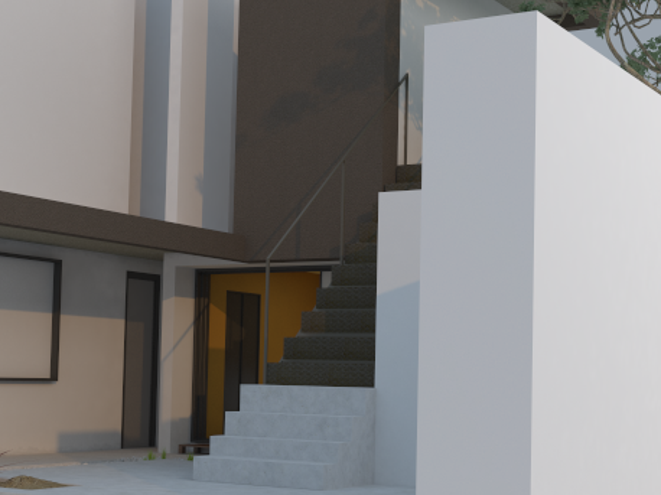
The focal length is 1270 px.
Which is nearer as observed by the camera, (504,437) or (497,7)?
(504,437)

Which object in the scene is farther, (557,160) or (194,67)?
(194,67)

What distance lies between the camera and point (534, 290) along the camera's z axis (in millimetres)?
4876

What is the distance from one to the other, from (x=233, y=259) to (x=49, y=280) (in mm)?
2033

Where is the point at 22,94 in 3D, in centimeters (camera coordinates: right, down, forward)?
(-317, -157, 1319)

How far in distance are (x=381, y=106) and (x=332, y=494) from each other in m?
4.79

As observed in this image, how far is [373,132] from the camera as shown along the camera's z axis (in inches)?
491

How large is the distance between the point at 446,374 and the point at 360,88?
25.7 ft

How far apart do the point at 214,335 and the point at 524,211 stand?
9.88 m

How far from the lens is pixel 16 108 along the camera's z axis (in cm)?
1312

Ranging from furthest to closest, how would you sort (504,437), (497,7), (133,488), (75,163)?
(497,7) > (75,163) > (133,488) > (504,437)

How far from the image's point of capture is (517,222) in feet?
16.2

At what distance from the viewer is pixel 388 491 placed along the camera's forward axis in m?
9.07

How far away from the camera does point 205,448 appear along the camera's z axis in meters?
13.9

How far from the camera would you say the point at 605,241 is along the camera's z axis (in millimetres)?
5599

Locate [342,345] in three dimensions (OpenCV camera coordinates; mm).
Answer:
(101, 805, 10413)

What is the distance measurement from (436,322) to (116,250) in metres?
9.19

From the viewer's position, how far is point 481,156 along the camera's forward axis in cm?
503

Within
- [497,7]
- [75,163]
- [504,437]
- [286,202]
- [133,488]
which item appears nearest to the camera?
[504,437]

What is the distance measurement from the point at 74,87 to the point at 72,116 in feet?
1.04

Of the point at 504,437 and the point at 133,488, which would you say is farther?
the point at 133,488

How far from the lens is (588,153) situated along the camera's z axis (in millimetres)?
5436

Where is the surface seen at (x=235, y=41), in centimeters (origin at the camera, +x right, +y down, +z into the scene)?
(-122, -265, 1653)
